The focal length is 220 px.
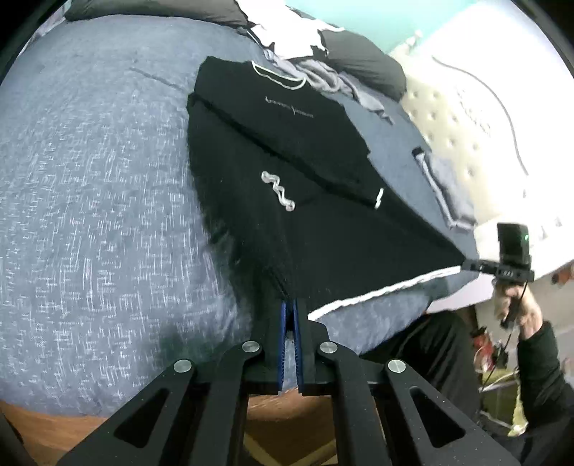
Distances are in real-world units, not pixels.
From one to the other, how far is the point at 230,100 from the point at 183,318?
35.3 cm

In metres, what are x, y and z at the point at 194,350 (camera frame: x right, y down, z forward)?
(-0.091, 0.105, 0.187)

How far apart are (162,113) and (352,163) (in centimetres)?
38.0

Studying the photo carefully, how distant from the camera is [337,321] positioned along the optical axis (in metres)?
0.287

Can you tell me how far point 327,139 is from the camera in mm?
435

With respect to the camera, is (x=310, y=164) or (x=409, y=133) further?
(x=409, y=133)

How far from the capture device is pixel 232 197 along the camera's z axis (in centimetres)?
24.9

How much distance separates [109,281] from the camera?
6.38 inches

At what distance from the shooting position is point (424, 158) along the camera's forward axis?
29.06 inches

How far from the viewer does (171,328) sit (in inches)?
7.23

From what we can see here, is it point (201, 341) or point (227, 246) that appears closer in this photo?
point (201, 341)

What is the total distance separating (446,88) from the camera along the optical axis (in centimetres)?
75.4

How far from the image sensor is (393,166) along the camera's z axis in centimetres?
62.5

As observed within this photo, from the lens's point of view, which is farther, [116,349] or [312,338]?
[116,349]

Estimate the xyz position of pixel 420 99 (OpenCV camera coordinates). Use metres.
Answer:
(0.783, -0.859, 0.921)

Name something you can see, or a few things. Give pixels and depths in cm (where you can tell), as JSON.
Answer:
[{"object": "blue bedspread", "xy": [89, 179]}, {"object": "black sweater", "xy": [287, 150], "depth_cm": 33.5}]

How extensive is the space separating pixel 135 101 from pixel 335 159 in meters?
0.388

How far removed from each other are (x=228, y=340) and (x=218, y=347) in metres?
0.013
